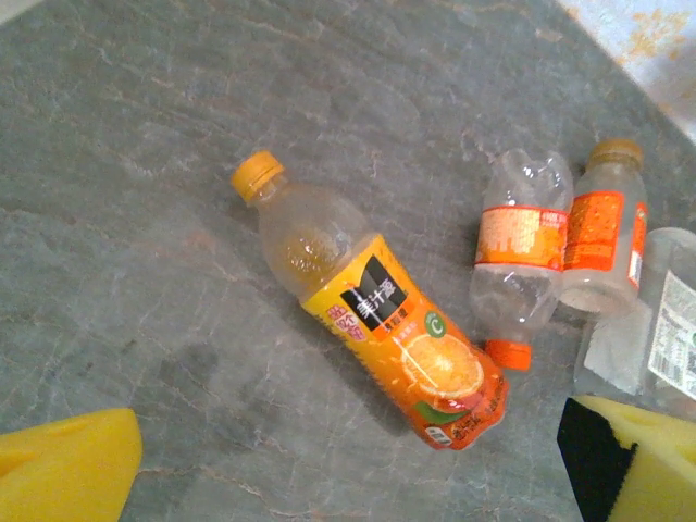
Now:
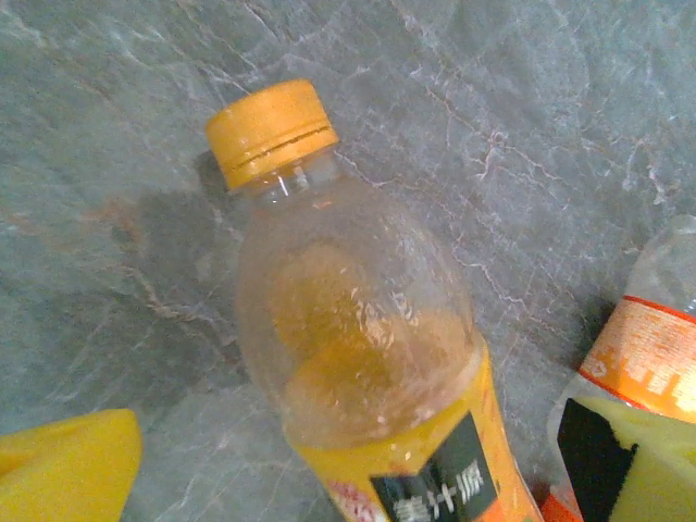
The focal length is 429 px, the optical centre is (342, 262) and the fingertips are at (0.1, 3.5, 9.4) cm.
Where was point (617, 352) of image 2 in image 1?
[483, 242]
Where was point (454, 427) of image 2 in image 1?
[368, 262]
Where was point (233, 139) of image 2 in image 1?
[242, 180]
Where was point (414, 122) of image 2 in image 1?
[327, 159]
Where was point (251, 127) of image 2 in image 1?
[248, 173]
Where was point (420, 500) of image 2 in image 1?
[367, 300]
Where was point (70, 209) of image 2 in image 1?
[178, 240]
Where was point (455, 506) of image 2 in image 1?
[384, 300]
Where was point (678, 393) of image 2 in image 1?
[513, 246]
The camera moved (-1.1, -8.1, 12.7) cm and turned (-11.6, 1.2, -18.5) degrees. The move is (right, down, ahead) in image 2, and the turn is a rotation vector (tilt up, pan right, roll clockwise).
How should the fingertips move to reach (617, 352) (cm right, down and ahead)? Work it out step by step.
Match in image 1: (483, 242)
Lens distortion: small
Without the rotation = (483, 242) rotated by (11.6, -1.2, 18.5) degrees = (489, 201)
Disparity in y = 201 - 352 = -151 px
Pixels from centre = 201 - 262 = -61 px
Depth = (focal length × move down - pixels from centre × move ahead) / disparity = (429 × (-8.1) - (-61) × 12.7) / (-151) = (-3474.9 - (-774.7)) / (-151) = -2700.2 / (-151) = 17.9 cm
Right of the camera = (x - centre x) × depth / focal length = (617 - 342) × 17.9 / 429 = 11.5 cm
Down from the camera = (y - centre y) × depth / focal length = (352 - 262) × 17.9 / 429 = 3.8 cm
From the fingertips = (right, down, depth) - fingertips = (11.5, 3.8, 17.9) - (0.1, 3.5, 9.4) = (11.4, 0.3, 8.5) cm
Would closing now pinch that exact spot? no
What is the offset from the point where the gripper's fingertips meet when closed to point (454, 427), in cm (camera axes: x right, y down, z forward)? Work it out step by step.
Match in image 1: (368, 262)
Lens distortion: small
Without the rotation = (368, 262) rotated by (11.6, -1.2, 18.5) degrees = (372, 183)
Disparity in y = 183 - 427 = -244 px
Pixels from centre = 183 - 262 = -79 px
Depth = (focal length × move down - pixels from centre × move ahead) / disparity = (429 × (-8.1) - (-79) × 12.7) / (-244) = (-3474.9 - (-1003.3)) / (-244) = -2471.6 / (-244) = 10.1 cm
Right of the camera = (x - centre x) × depth / focal length = (454 - 342) × 10.1 / 429 = 2.6 cm
Down from the camera = (y - centre y) × depth / focal length = (427 - 262) × 10.1 / 429 = 3.9 cm
From the fingertips = (right, down, depth) - fingertips = (2.6, 3.9, 10.1) - (0.1, 3.5, 9.4) = (2.5, 0.4, 0.7) cm
Would closing now pinch that exact spot? maybe
